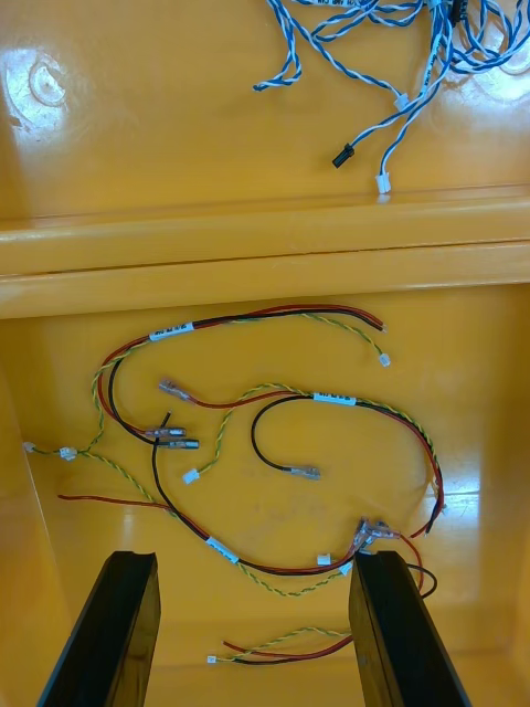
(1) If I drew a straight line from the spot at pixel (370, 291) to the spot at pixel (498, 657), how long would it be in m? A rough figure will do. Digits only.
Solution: 0.30
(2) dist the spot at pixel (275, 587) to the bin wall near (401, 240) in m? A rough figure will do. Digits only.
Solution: 0.23
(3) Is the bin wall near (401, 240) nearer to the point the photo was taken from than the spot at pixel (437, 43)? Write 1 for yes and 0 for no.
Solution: 1
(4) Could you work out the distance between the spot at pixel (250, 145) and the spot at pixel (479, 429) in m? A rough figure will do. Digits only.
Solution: 0.20
